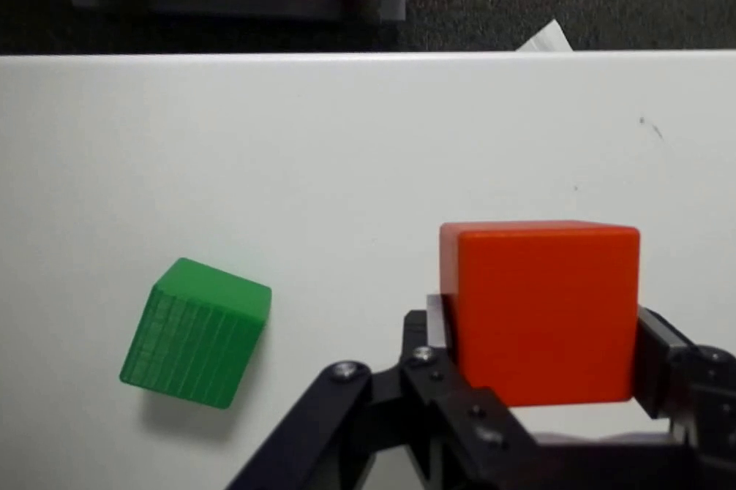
The depth of the green cube near 194,336 is 0.22 m.
Relative to the camera, the orange cube near 549,314 sits at a depth of 0.14 m.
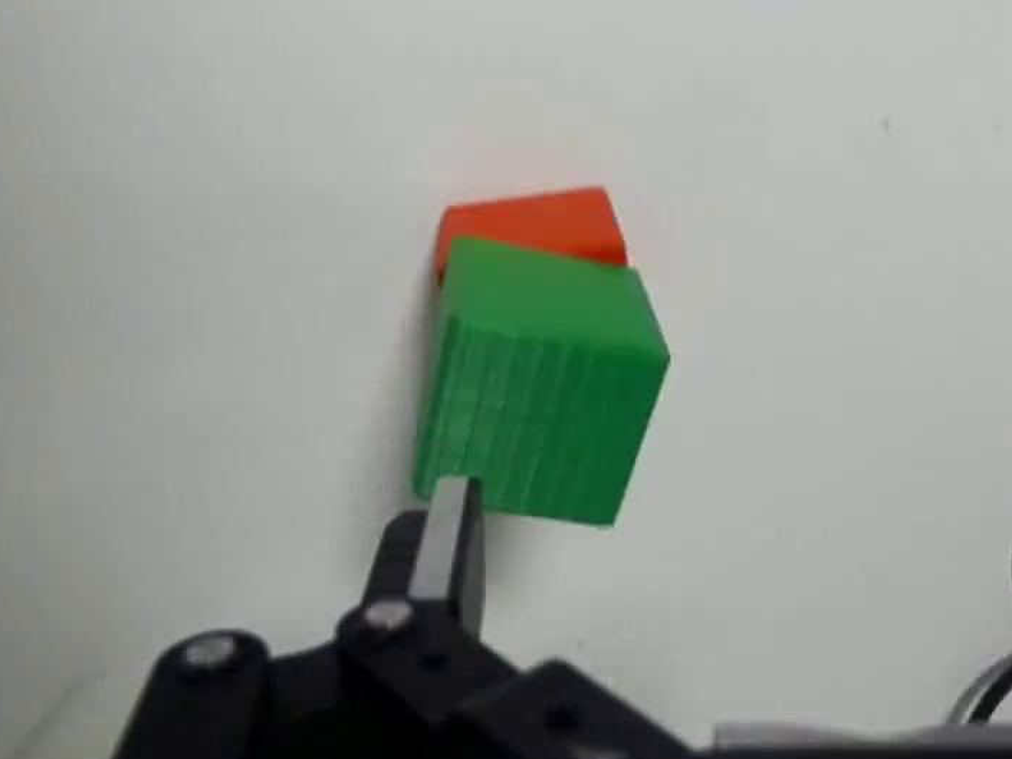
The depth of the orange cube near 539,223 is 0.27 m.
Relative to the camera, the green cube near 545,377 sits at a depth of 0.21 m.
